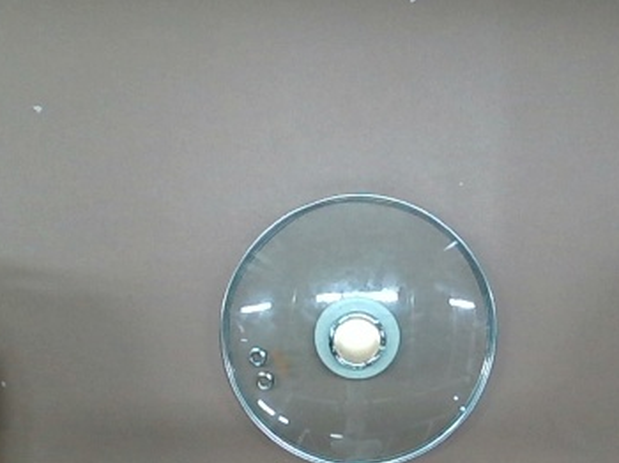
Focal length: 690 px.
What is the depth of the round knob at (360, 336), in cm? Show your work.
Actual size ≈ 4.4 cm
Edge pixels: (339, 358), (375, 322)
Size in the image = √((375 - 339)² + (358 - 322)²) = 51 px
Distance = focal length · actual size / size in the image = 690 · 4.4 / 51 = 59.5 cm
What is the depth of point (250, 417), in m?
0.61
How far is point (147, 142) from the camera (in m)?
0.60
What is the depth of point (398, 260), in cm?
60.2
